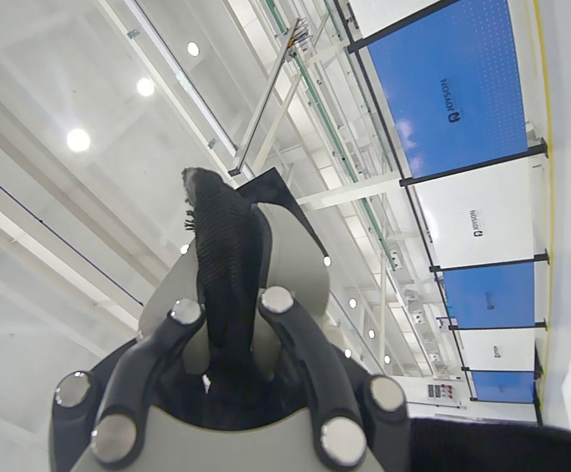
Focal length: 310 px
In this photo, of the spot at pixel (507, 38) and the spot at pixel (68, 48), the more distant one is the spot at pixel (68, 48).
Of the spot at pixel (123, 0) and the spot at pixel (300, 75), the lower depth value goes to the spot at pixel (123, 0).
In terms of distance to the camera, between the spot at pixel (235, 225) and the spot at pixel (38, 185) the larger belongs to the spot at pixel (38, 185).
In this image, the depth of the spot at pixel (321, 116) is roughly 15.8 feet.
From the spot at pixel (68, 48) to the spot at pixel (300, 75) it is 9.8 feet.
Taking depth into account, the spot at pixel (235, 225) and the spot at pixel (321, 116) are 16.7 feet apart.
